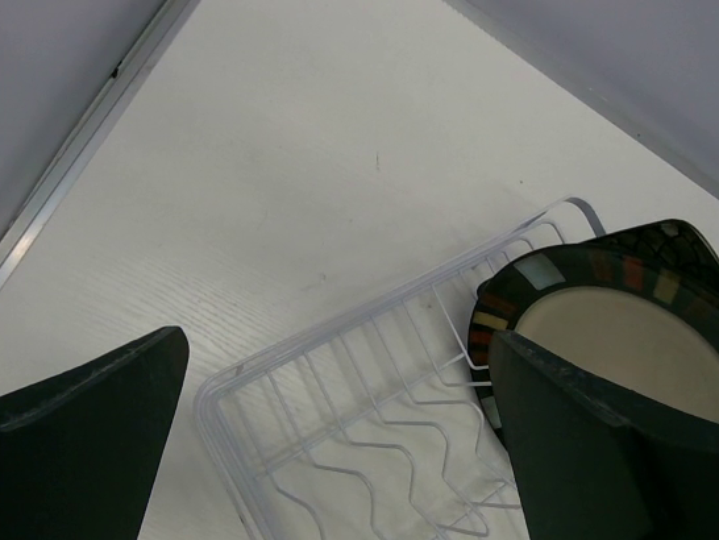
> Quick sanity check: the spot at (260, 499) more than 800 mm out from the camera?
no
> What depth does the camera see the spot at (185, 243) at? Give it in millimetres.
Its depth is about 380 mm.
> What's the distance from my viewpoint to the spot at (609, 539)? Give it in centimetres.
8.0 cm, roughly.
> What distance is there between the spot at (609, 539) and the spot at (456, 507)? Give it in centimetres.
I get 36.3 cm.
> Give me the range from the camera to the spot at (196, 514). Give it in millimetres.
The spot at (196, 514) sits about 346 mm away.
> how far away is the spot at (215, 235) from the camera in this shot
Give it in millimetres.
I'd say 389 mm.
